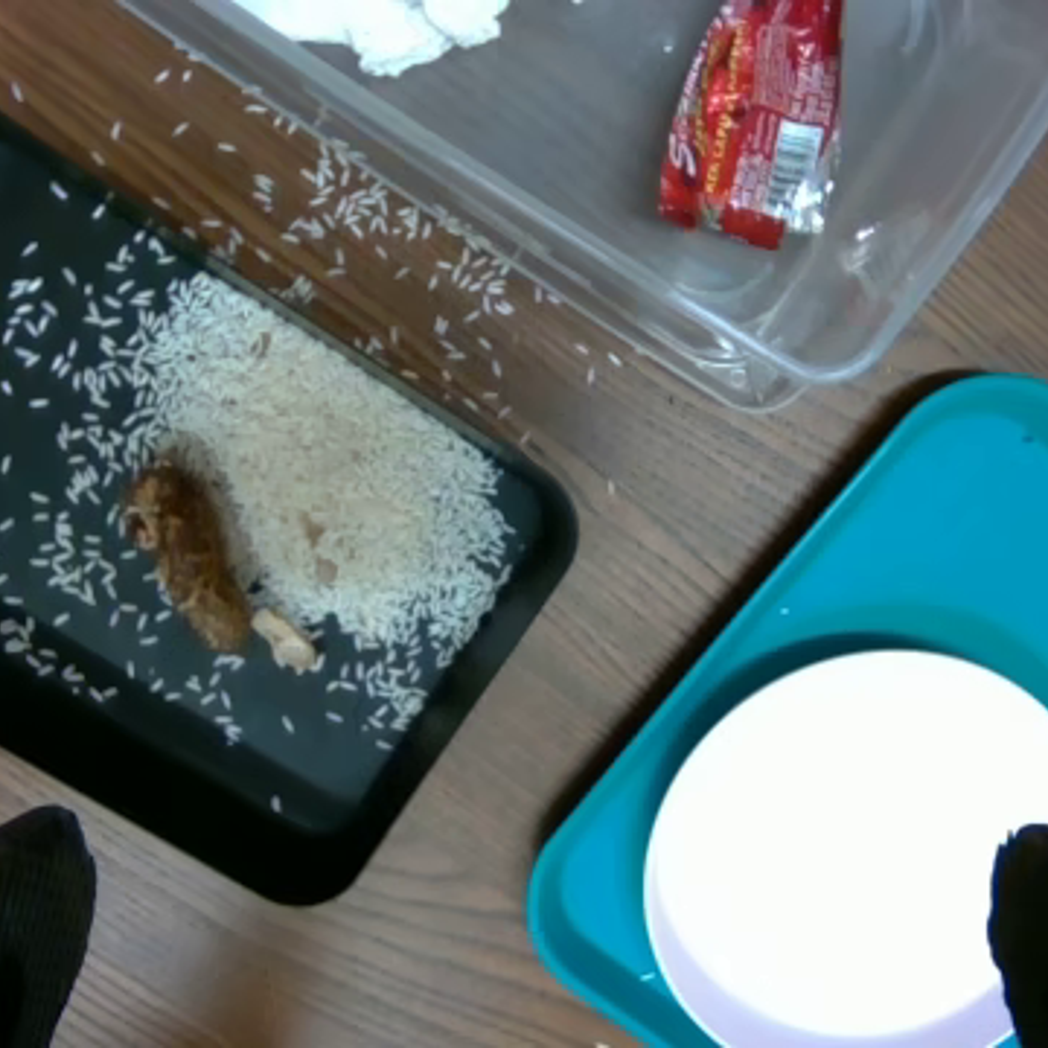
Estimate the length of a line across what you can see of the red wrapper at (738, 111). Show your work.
Actual span ≈ 5.4 cm
Opposite edges: (681, 100), (832, 130)
Apparent span = sqrt((832 - 681)^2 + (130 - 100)^2) = 154 px
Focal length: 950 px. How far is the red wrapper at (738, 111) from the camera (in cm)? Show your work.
Depth = focal length * actual span / apparent span = 950 * 5.4 / 154 = 33.3 cm
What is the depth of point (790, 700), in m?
0.38
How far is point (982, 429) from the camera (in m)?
0.37
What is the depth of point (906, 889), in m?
0.40
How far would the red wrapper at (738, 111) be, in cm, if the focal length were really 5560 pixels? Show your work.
Depth = focal length * actual span / apparent span = 5560 * 5.4 / 154 = 195.0 cm
